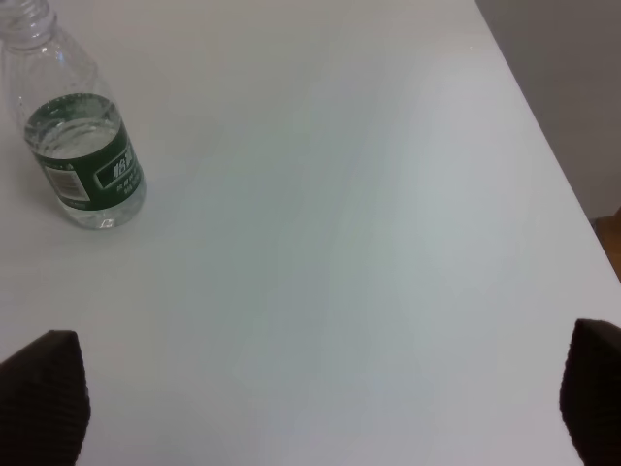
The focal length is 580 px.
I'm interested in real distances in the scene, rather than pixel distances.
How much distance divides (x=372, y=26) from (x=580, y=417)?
0.51m

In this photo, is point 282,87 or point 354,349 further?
point 282,87

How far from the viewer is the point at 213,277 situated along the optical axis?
39.3cm

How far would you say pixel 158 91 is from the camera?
50.8cm

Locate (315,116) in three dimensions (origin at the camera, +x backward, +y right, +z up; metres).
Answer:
(-0.490, 0.006, 0.101)

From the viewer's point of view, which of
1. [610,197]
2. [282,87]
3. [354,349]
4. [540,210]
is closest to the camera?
[354,349]

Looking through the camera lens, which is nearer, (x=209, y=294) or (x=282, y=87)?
(x=209, y=294)

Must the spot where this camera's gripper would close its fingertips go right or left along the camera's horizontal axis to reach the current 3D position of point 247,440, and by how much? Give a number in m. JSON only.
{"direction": "left", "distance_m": 0.038}

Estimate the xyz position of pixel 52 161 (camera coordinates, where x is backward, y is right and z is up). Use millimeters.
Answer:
(-366, -159, 47)

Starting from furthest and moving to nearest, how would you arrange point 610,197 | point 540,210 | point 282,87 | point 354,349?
point 610,197 → point 282,87 → point 540,210 → point 354,349

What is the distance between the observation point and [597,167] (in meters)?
1.03

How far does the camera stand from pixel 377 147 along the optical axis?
0.47 m

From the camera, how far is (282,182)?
0.45m

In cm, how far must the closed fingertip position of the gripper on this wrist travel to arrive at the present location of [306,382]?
23.6

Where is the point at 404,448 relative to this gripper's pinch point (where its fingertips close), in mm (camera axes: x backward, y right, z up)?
(-206, 48, -86)

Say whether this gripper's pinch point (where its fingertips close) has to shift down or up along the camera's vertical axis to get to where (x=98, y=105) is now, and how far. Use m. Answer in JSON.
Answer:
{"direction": "up", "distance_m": 0.111}

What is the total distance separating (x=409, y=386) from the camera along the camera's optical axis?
1.138ft

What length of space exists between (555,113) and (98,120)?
746 mm

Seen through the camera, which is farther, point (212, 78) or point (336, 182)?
point (212, 78)

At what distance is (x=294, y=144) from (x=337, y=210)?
0.248 ft

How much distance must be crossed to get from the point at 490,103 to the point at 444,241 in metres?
0.16

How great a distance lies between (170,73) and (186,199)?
152 mm

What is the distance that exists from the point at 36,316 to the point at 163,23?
32.4cm

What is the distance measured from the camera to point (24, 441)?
3.79 inches

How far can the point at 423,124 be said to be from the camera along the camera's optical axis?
48.3 cm

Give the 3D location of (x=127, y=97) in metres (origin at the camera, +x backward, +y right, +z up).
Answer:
(-0.504, -0.155, 0.119)

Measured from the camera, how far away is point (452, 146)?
0.47m
